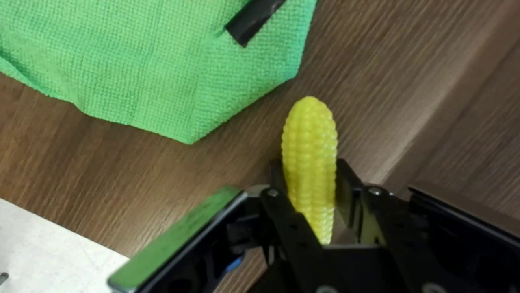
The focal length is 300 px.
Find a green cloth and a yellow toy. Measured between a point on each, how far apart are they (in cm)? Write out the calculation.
Green cloth: pixel (143, 60), depth ≈ 15.3 cm
Yellow toy: pixel (309, 136), depth ≈ 14.7 cm
Gap in the image plane ≈ 9.3 cm
Depth gap = 15.3 − 14.7 = 0.6 cm
Straight-line distance = √(gap in the image plane² + depth gap²) = √(9.3² + 0.6²) = 9.3 cm
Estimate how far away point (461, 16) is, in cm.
15.3
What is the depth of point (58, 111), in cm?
16.4
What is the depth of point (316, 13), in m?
0.151
